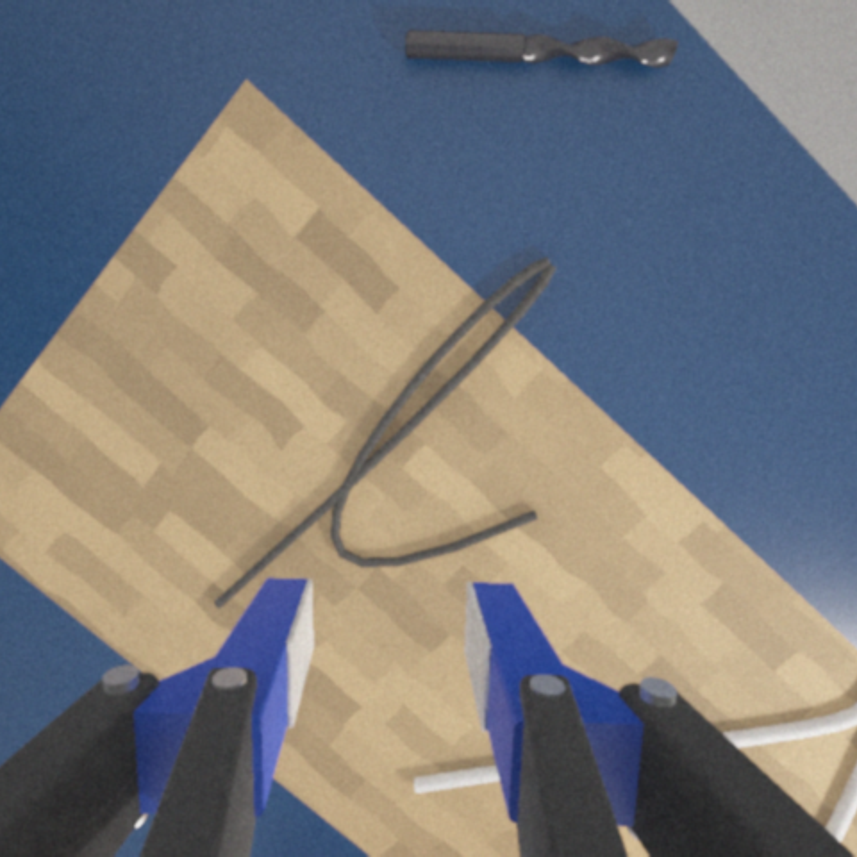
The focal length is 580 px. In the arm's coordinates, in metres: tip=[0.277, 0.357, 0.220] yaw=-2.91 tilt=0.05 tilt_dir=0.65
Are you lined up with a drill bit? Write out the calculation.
Drill bit: at (532, 49)
Where the gripper would land: (404, 467)
Gap right in the image: about 0.042 m
Gap up in the image: about 0.152 m
Image right, in the arm's axes = (cos(yaw), sin(yaw)) = (cos(-2.91), sin(-2.91)) = (-0.973, -0.230)
Image up, in the arm's axes = (-sin(yaw), cos(yaw)) = (0.230, -0.973)
Move = gap right * image right + gap up * image up = 0.042 * (-0.973, -0.230) + 0.152 * (0.230, -0.973) = (-0.006, -0.158) m
Goal = tip + move = (0.277, 0.357) + (-0.006, -0.158) = (0.271, 0.199) m
Distance to move = sqrt((-0.006)^2 + (-0.158)^2) = 0.158 m
Lined up (within 0.02 m)? 0.158 >= 0.02, so no
